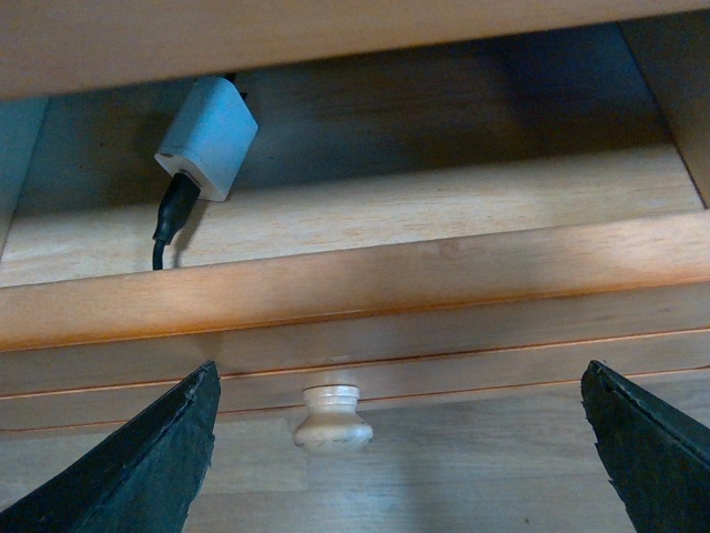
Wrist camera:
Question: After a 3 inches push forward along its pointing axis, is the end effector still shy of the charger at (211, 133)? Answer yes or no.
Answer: yes

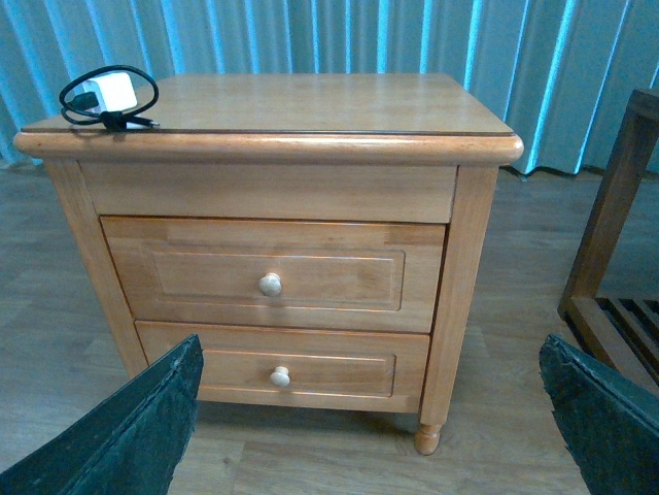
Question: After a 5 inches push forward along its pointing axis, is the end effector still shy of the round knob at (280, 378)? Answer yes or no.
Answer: yes

